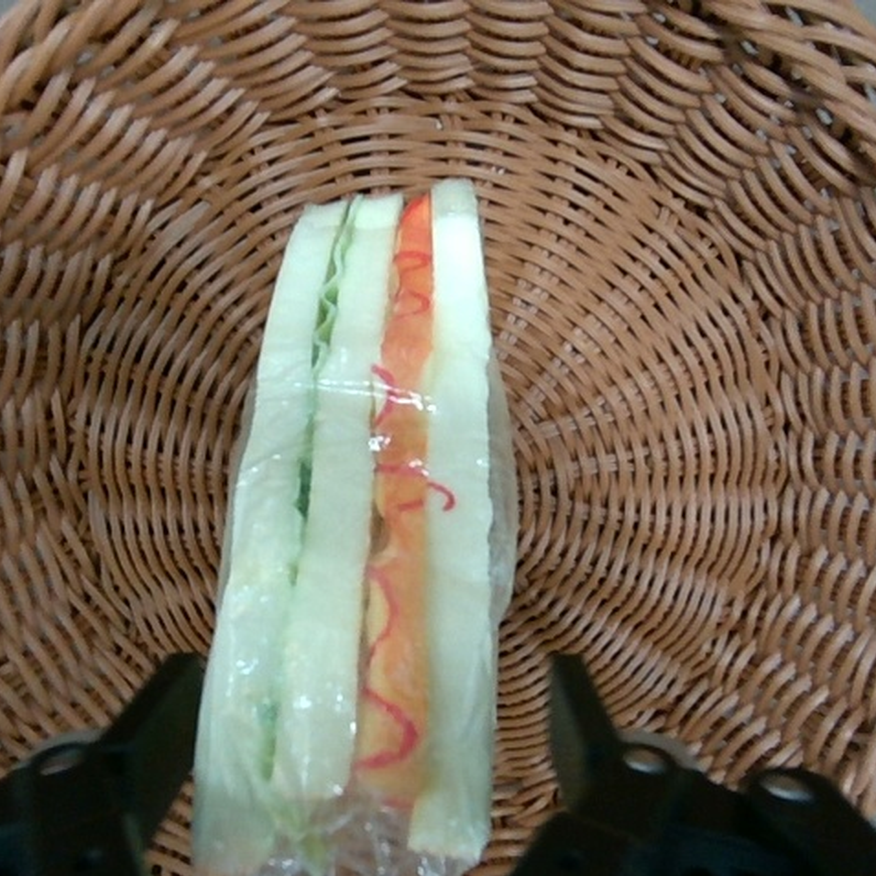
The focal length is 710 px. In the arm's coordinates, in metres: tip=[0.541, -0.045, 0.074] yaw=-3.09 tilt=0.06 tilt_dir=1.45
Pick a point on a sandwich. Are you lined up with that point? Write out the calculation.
Sandwich: pixel (367, 532)
Spot straight below the gripper: (381, 677)
Error right in the image ≈ 0.000 m
Error up in the image ≈ 0.044 m
Image right, in the arm's axes = (cos(yaw), sin(yaw)) = (cos(-3.09), sin(-3.09)) = (-0.999, -0.052)
Image up, in the arm's axes = (-sin(yaw), cos(yaw)) = (0.052, -0.999)
Move = error right · image right + error up · image up = 0.000 · (-0.999, -0.052) + 0.044 · (0.052, -0.999) = (0.002, -0.044) m
Target = tip + move = (0.541, -0.045) + (0.002, -0.044) = (0.543, -0.089) m
Length of the move = √(0.002² + (-0.044)²) = 0.044 m
Lined up (within 0.02 m)? 0.044 ≥ 0.02, so no
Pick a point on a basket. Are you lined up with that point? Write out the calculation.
Basket: pixel (721, 367)
Spot straight below the gripper: (381, 677)
Error right in the image ≈ 0.095 m
Error up in the image ≈ 0.064 m
Image right, in the arm's axes = (cos(yaw), sin(yaw)) = (cos(-3.09), sin(-3.09)) = (-0.999, -0.052)
Image up, in the arm's axes = (-sin(yaw), cos(yaw)) = (0.052, -0.999)
Move = error right · image right + error up · image up = 0.095 · (-0.999, -0.052) + 0.064 · (0.052, -0.999) = (-0.092, -0.069) m
Target = tip + move = (0.541, -0.045) + (-0.092, -0.069) = (0.449, -0.114) m
Length of the move = √((-0.092)² + (-0.069)²) = 0.115 m
Lined up (within 0.02 m)? 0.115 ≥ 0.02, so no
